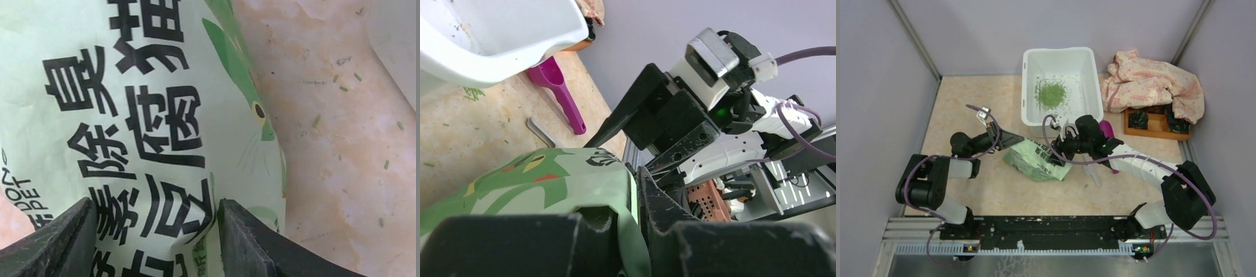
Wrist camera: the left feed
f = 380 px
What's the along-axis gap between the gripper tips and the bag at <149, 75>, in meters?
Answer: Around 0.016 m to go.
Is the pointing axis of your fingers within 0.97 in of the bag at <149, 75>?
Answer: no
